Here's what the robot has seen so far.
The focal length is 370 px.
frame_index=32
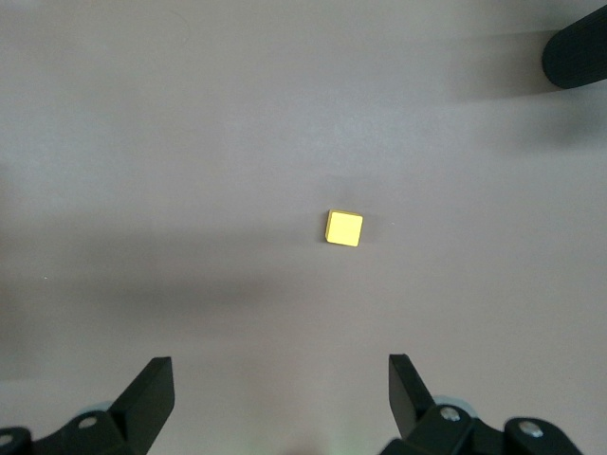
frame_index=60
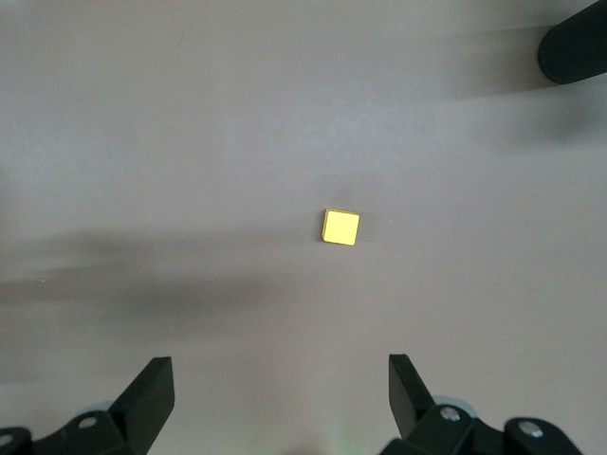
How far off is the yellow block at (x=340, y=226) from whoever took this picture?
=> Approximately 59.0 cm.
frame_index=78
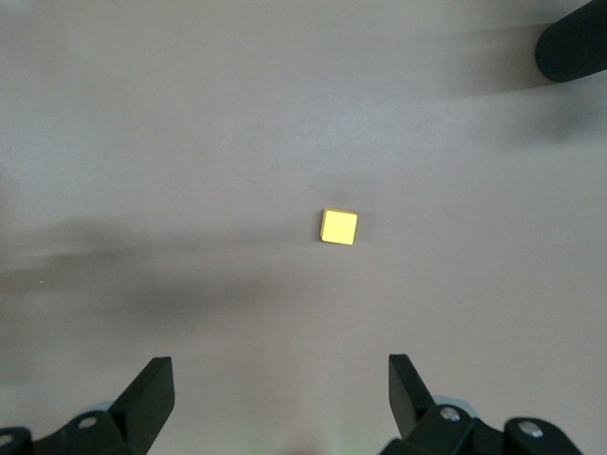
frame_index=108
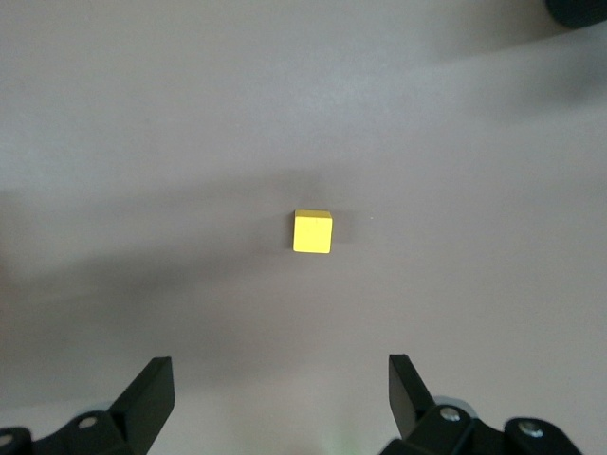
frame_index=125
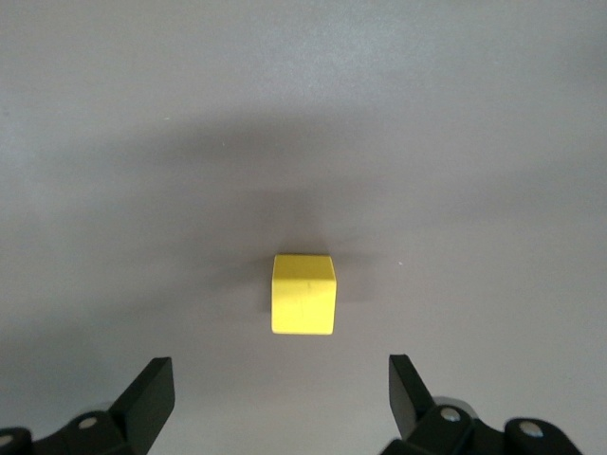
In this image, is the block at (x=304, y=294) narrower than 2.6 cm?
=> No.
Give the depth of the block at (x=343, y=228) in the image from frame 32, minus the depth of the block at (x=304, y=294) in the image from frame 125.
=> 30.1 cm.
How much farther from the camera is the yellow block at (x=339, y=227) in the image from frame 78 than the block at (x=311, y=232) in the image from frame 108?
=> 9.3 cm.
